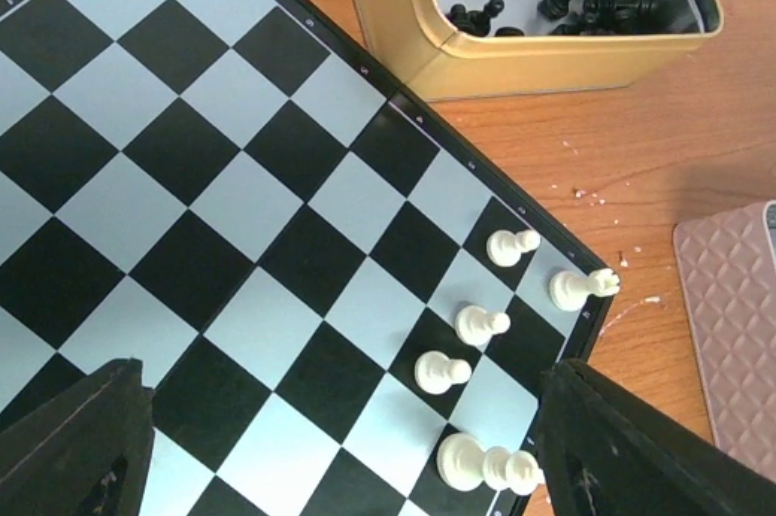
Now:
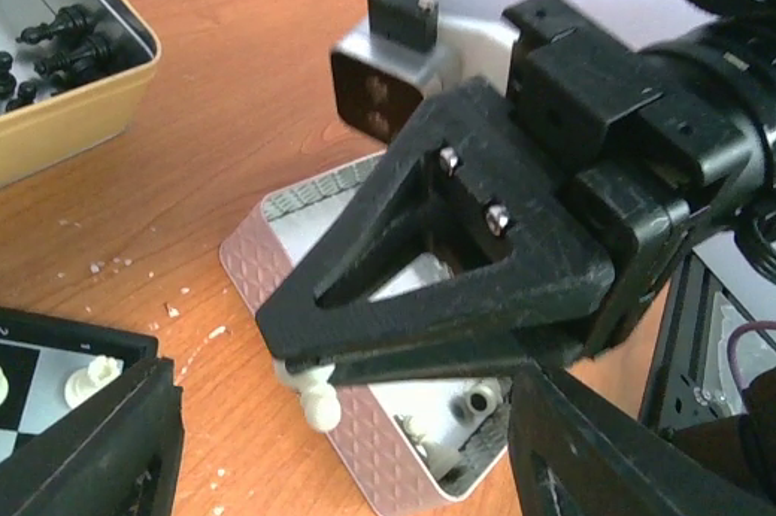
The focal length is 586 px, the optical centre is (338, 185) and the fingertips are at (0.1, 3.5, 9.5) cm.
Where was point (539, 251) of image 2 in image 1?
out of view
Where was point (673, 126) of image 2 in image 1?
out of view
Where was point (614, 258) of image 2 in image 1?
out of view
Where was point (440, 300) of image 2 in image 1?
out of view
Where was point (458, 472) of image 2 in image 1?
out of view
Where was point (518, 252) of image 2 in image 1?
out of view
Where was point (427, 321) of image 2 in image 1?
out of view
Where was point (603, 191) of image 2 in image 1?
out of view
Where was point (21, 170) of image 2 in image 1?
[550, 86]
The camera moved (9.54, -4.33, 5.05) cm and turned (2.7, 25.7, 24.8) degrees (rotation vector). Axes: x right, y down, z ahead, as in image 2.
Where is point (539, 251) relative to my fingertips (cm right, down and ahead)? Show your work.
Same point in image 1: out of view, so can't triangulate
Estimated depth: about 12.8 cm
Right of the camera = (x - centre x) * depth / focal length = (539 - 338) * 12.8 / 586 = 4.4 cm
Down from the camera = (y - centre y) * depth / focal length = (251 - 185) * 12.8 / 586 = 1.4 cm
Offset = (right, down, depth) - fingertips = (4.4, 1.4, 12.8) - (0.1, 3.5, 9.5) = (4.3, -2.1, 3.3) cm
If I closed now, would that point be between the fingertips? no
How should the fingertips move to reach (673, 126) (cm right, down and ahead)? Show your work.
Same point in image 1: out of view, so can't triangulate
Estimated depth: about 11.6 cm
Right of the camera = (x - centre x) * depth / focal length = (673 - 338) * 11.6 / 586 = 6.6 cm
Down from the camera = (y - centre y) * depth / focal length = (126 - 185) * 11.6 / 586 = -1.2 cm
Offset = (right, down, depth) - fingertips = (6.6, -1.2, 11.6) - (0.1, 3.5, 9.5) = (6.5, -4.7, 2.1) cm
If I closed now, would that point be between the fingertips? no
